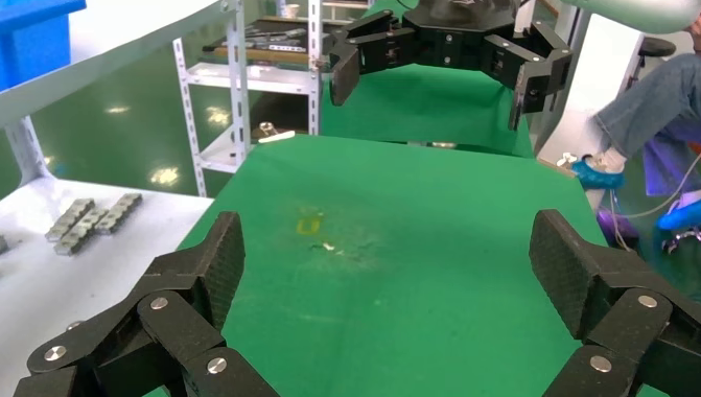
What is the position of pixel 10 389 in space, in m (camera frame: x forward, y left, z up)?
(0.539, 0.402, -0.226)

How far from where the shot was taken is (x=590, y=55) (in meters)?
1.575

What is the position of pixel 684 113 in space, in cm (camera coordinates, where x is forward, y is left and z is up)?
(149.0, -111.5, 28.4)

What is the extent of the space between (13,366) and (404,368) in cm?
48.7

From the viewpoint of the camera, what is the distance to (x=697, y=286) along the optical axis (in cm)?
169.3

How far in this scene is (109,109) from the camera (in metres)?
2.699

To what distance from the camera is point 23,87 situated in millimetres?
369

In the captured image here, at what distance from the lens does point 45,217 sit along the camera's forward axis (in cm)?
81.4

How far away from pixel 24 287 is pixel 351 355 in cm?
52.7

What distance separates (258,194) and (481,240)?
13.50 inches

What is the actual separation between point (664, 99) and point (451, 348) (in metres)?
1.381

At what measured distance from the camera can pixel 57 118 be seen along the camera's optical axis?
8.396ft

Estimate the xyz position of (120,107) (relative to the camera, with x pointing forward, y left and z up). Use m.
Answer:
(2.727, 1.381, 0.550)

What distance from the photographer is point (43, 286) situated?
677 millimetres

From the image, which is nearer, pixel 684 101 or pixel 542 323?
pixel 542 323

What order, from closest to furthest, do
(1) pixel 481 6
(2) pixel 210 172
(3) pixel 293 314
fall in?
(1) pixel 481 6, (3) pixel 293 314, (2) pixel 210 172

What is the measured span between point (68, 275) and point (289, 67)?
3.467ft

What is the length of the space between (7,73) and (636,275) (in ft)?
1.433

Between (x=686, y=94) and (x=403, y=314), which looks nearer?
(x=403, y=314)

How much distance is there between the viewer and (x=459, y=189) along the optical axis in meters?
0.766

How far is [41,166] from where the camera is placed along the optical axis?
907 millimetres

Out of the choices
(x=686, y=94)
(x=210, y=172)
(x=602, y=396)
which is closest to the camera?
(x=602, y=396)

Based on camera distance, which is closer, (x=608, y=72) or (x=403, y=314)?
(x=403, y=314)
